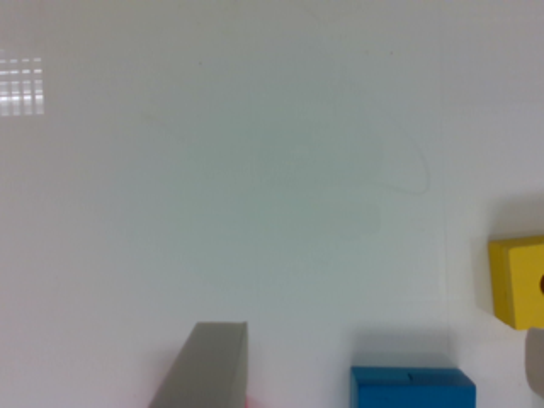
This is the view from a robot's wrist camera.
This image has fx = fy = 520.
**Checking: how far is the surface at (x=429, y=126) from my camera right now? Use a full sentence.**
From where the picture was taken, the surface at (x=429, y=126) is about 14.4 inches away.

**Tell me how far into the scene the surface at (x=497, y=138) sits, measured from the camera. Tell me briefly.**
The depth of the surface at (x=497, y=138) is 14.5 inches.

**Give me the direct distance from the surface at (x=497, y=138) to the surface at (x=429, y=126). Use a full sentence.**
Measured point to point, the surface at (x=497, y=138) and the surface at (x=429, y=126) are 1.9 inches apart.

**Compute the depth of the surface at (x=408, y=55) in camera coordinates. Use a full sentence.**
The image puts the surface at (x=408, y=55) at a depth of 14.4 inches.

